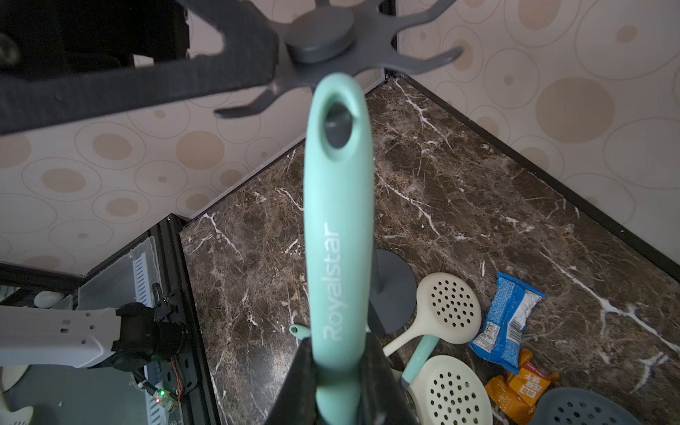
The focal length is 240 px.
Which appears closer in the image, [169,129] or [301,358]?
[301,358]

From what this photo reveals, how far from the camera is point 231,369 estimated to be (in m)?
0.44

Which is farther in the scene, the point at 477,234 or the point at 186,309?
the point at 186,309

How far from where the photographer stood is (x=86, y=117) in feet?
0.23

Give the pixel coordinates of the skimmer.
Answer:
(340,221)

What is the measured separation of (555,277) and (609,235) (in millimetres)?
109

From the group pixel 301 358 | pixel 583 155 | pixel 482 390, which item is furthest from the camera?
pixel 583 155

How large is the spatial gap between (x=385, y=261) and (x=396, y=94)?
420 millimetres

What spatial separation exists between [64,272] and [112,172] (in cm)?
32.2

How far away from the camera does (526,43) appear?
1.248ft

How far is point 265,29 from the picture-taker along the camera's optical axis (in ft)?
0.26

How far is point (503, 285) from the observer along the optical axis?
374 mm

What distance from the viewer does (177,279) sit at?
0.55m

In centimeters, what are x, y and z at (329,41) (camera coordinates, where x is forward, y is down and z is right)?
(8.0, -5.3, -0.3)

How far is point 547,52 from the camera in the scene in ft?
1.19

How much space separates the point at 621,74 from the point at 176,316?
82.7cm

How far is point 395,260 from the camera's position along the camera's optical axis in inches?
17.49

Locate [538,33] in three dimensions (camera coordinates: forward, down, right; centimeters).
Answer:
(35.9, -25.1, 30.3)
